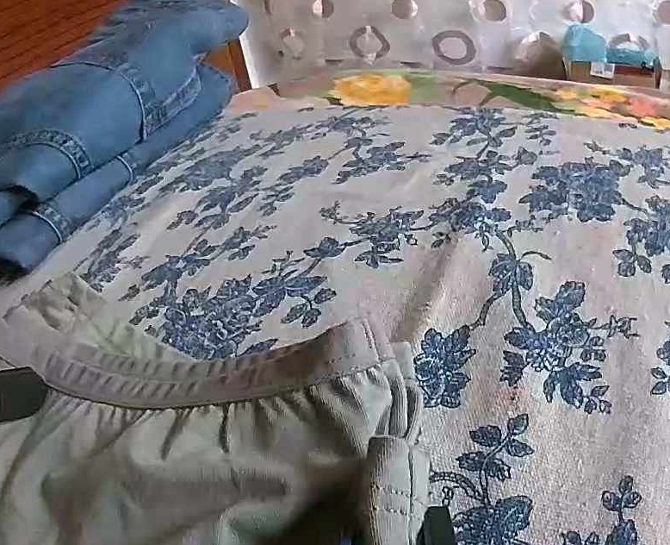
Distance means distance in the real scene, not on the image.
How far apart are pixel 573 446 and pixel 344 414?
0.210 feet

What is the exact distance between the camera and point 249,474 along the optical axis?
12.7cm

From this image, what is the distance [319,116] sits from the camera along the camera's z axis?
39.3 centimetres

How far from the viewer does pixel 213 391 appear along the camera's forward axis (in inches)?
6.16

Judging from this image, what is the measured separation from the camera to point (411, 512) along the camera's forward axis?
4.12 inches

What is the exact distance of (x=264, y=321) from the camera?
20.7 cm

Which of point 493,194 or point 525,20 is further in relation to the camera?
point 525,20

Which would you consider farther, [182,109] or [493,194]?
[182,109]

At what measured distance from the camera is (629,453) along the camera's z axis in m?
0.129

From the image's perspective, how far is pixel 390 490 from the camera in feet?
0.357

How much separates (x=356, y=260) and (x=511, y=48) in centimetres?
185.8

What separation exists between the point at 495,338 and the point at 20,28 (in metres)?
0.990

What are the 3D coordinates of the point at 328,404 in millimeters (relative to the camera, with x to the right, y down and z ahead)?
(-2, 34, 139)

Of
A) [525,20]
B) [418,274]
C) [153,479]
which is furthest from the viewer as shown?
[525,20]

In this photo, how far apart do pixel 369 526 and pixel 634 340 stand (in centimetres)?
11.4

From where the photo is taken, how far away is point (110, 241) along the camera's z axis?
30.2 centimetres

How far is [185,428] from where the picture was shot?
0.146 m

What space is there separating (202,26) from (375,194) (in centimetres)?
26.5

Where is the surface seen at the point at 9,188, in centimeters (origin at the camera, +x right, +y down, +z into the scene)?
(-19.3, -6.1, 28.7)

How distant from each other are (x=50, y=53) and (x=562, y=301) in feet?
3.309

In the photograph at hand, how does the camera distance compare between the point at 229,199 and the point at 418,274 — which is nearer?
the point at 418,274

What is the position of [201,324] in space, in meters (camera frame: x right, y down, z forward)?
(-0.053, 0.019, 0.215)

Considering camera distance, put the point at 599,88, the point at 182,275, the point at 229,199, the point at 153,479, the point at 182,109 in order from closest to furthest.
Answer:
the point at 153,479 < the point at 182,275 < the point at 229,199 < the point at 182,109 < the point at 599,88
